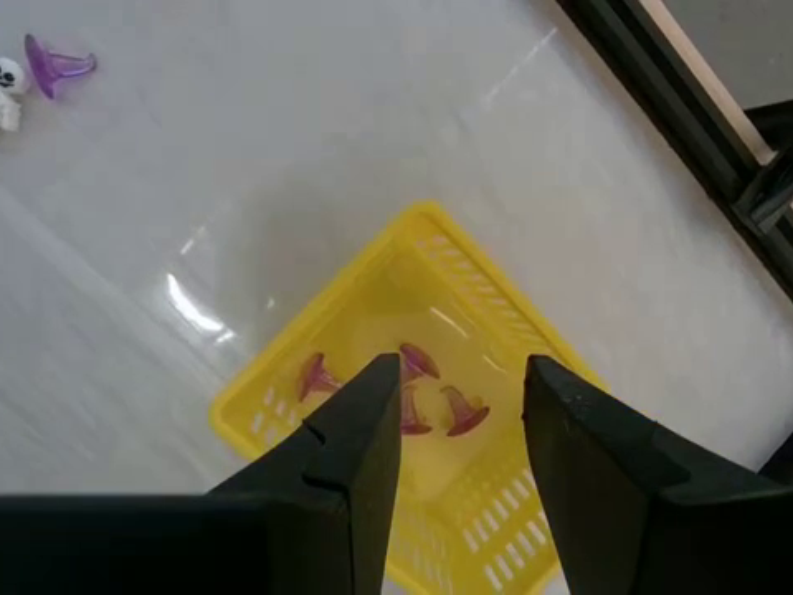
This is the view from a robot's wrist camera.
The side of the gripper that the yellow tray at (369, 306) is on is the left.
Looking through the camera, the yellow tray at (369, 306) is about 24.9 cm away.
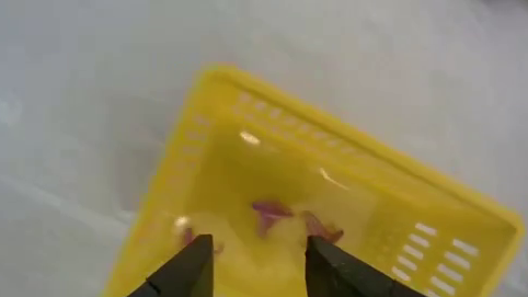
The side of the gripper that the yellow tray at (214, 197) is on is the left.
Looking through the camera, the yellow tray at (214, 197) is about 19.4 cm away.
